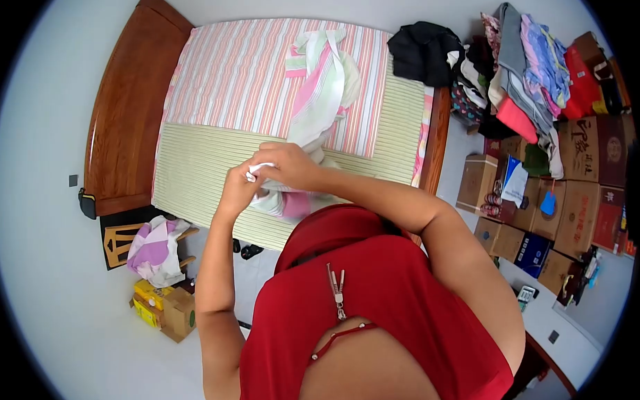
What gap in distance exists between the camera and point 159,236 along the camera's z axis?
1350 mm

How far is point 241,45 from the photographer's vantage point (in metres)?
1.242

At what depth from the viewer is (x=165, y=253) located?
54.03 inches

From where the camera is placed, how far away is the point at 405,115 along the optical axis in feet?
4.137

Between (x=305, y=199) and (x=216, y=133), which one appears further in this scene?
(x=216, y=133)

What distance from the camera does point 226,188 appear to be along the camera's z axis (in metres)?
0.365

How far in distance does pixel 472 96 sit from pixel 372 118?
0.660m

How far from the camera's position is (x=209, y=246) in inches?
13.85

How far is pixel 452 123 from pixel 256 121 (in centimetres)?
158.1

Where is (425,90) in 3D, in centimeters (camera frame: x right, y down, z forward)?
(73.2, -74.1, 118.9)

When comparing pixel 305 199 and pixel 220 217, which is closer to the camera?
pixel 220 217

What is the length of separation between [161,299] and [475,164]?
2.875 metres

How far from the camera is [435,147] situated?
1141 millimetres

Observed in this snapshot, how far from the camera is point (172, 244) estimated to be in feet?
4.606

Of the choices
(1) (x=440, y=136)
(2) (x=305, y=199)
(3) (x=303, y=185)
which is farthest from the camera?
(1) (x=440, y=136)

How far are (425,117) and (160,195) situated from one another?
2.137m

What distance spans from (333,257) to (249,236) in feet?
4.277

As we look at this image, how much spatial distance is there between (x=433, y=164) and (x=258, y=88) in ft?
4.122

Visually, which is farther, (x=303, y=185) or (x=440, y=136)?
(x=440, y=136)

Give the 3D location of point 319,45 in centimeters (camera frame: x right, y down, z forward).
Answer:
(-0.1, -104.1, 116.3)

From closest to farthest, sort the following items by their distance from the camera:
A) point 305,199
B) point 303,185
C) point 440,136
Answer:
1. point 303,185
2. point 305,199
3. point 440,136

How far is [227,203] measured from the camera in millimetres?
362

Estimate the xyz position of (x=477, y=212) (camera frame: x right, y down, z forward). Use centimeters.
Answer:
(119.7, 11.1, 129.4)
